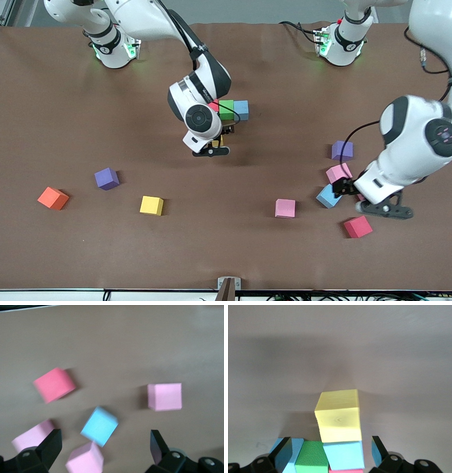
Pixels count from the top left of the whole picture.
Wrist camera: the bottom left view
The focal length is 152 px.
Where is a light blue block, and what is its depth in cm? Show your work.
Position in the image: (99, 426)
Endpoints: (88, 419), (111, 433)
Apparent span = sqrt((111 - 88)**2 + (433 - 419)**2) = 27 px
Real span ~ 6.2 cm
Depth = focal length * real span / apparent span = 152 * 6.2 / 27 = 34.9 cm
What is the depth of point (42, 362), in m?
0.396
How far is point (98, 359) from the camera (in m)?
0.403
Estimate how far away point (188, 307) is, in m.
0.415
